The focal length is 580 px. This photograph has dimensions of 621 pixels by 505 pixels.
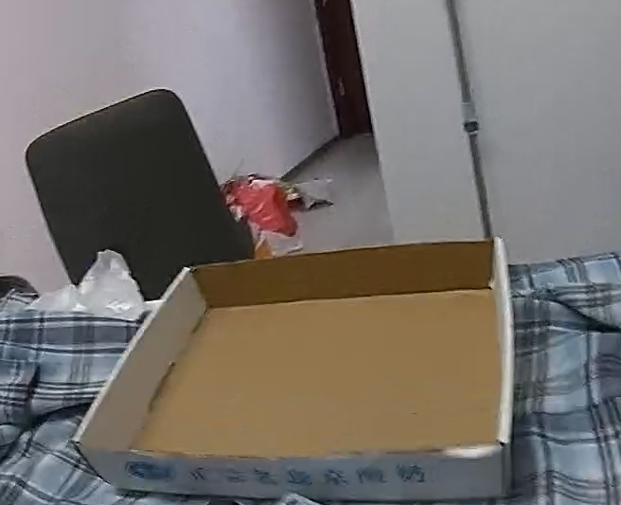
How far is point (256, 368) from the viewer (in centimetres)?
38.8

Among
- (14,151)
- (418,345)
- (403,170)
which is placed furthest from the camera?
(14,151)

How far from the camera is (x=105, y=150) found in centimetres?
108.0

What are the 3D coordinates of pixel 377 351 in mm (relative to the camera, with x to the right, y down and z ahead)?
(42, 63, 368)

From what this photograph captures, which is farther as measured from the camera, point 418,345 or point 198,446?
point 418,345

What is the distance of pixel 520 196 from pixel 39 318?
117.5cm

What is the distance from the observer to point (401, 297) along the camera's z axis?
16.05 inches

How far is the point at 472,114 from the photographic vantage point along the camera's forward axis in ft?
4.242

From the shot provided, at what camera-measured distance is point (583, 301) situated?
1.096 feet

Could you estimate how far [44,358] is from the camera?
0.407 meters

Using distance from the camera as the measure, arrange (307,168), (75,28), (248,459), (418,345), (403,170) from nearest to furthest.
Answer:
(248,459) < (418,345) < (403,170) < (75,28) < (307,168)

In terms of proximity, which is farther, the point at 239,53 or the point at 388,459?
the point at 239,53

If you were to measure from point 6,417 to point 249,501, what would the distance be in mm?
226

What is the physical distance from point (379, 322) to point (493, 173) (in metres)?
1.062

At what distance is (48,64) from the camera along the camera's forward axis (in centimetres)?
198.3

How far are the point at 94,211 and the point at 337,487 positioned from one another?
3.220ft

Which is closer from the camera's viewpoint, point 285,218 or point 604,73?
point 604,73

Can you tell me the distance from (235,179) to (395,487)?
270.7 cm

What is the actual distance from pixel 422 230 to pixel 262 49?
2305mm

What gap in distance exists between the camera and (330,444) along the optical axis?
303 mm

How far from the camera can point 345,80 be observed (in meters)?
4.132

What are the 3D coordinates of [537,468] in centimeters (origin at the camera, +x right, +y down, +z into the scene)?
(10.6, 10.2, 24.7)

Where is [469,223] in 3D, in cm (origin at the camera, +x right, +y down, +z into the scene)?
(39.5, -7.8, 143.1)
